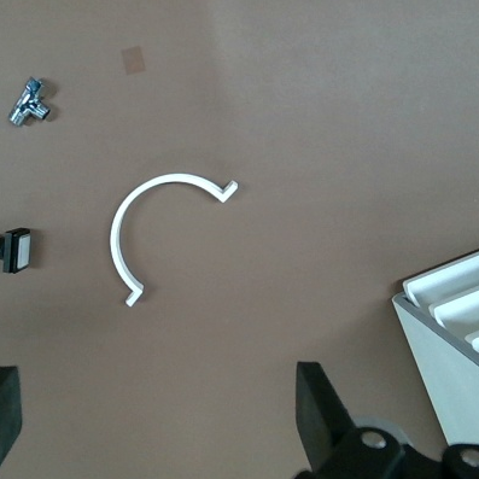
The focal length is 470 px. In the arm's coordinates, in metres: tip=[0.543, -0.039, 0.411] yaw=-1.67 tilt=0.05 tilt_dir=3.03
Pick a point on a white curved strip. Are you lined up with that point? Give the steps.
White curved strip: pixel (218, 192)
Spot straight below the gripper: (181, 201)
Offset right in the image ≈ 0.045 m
Offset up in the image ≈ 0.012 m
Image right, in the arm's axes = (cos(yaw), sin(yaw)) = (cos(-1.67), sin(-1.67)) = (-0.099, -0.995)
Image up, in the arm's axes = (-sin(yaw), cos(yaw)) = (0.995, -0.099)
Move = offset right · image right + offset up · image up = 0.045 · (-0.099, -0.995) + 0.012 · (0.995, -0.099) = (0.007, -0.046) m
Goal = tip + move = (0.543, -0.039) + (0.007, -0.046) = (0.550, -0.085) m
Distance to move = √(0.007² + (-0.046)²) = 0.047 m
Lined up (within 0.02 m)? 0.047 ≥ 0.02, so no
